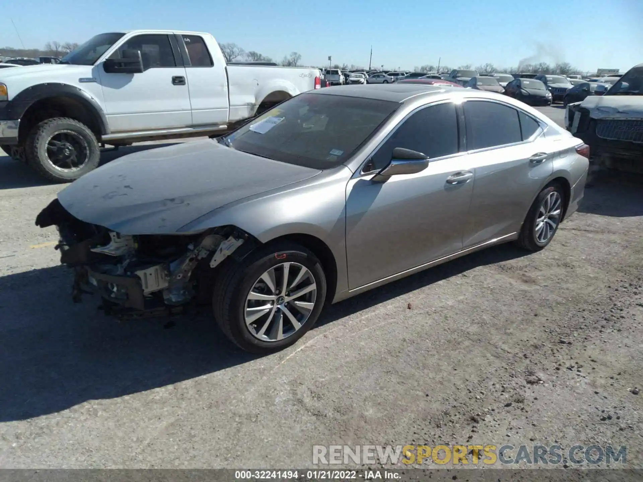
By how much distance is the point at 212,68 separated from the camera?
8367 mm

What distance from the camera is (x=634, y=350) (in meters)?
3.54

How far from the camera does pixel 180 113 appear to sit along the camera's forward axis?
8141 mm

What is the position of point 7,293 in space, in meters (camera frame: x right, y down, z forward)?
(-2.50, 0.42, 3.89)

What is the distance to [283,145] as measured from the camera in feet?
13.0

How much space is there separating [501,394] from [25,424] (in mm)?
2708

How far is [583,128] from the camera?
26.3 feet

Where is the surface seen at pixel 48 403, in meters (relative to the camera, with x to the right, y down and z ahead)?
(-1.54, 0.92, 2.76)

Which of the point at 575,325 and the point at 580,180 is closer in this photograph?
the point at 575,325

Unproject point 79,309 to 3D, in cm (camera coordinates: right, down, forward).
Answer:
(-183, 52, 371)

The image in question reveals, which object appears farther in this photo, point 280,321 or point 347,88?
point 347,88

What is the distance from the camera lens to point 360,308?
395 cm

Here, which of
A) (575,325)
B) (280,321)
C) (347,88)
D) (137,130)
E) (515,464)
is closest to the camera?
(515,464)

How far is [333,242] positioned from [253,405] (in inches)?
45.6

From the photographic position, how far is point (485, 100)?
175 inches

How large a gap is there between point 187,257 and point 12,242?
9.86ft

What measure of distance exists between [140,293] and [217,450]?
1006 millimetres

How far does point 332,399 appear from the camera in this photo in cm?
289

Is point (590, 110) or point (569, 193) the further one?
point (590, 110)

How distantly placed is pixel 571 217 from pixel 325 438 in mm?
5370

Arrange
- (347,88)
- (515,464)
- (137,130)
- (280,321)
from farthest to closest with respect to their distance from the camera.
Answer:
(137,130) > (347,88) > (280,321) > (515,464)

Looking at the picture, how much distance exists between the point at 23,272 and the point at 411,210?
132 inches

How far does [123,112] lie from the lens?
7578 millimetres
